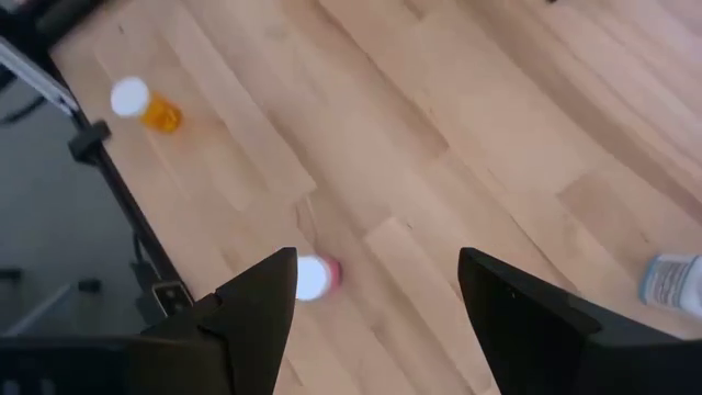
Q: Sweeping your eyes right to left across the picture, which one do you see second, the white bottle at (x=671, y=284) or the white cap at (x=129, y=98)?
[1] the white bottle [2] the white cap
A: 2
Q: If a wiper moved leftward across the whole photo, which would it pass later, the white cap at (x=129, y=98) or the white bottle at (x=671, y=284)?
[1] the white cap [2] the white bottle
A: 1
